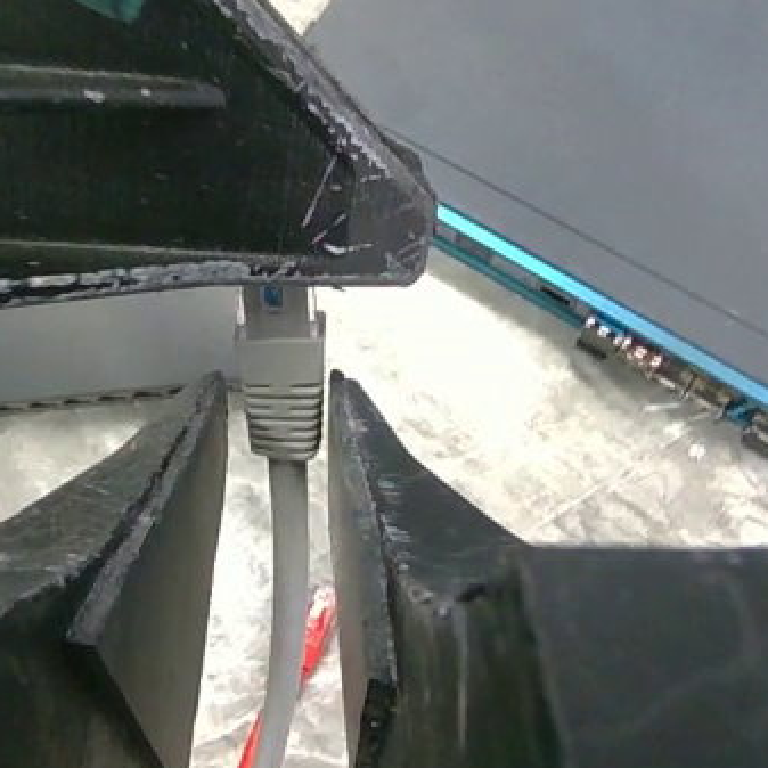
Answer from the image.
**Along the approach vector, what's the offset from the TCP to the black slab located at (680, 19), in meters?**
0.214 meters.

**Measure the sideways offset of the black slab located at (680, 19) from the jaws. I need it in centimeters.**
Right 14.6 centimeters.

